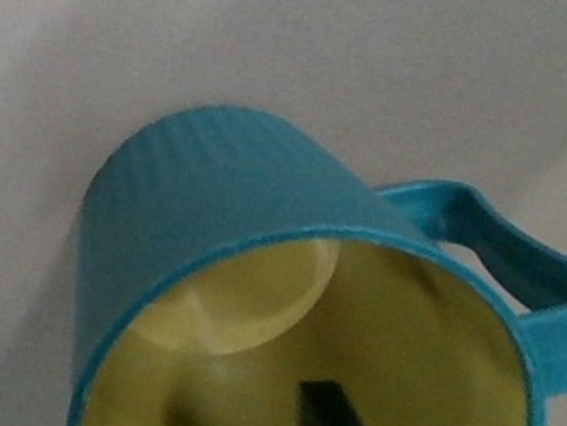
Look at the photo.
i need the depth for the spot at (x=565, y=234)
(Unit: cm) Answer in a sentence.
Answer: In this image, the depth of the spot at (x=565, y=234) is roughly 25.6 cm.
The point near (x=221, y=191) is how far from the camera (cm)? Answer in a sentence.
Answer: The image puts the point near (x=221, y=191) at a depth of 15.9 cm.
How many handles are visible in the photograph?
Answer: There is one handle visible.
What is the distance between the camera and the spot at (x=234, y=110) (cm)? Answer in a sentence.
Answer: The image puts the spot at (x=234, y=110) at a depth of 21.4 cm.
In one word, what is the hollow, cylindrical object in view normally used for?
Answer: Drinking
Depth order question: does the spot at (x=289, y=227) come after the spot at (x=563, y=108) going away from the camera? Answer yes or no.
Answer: no
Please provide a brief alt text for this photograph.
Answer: A blue mug with a yellow interior is seen against a plain, pale grey surface.
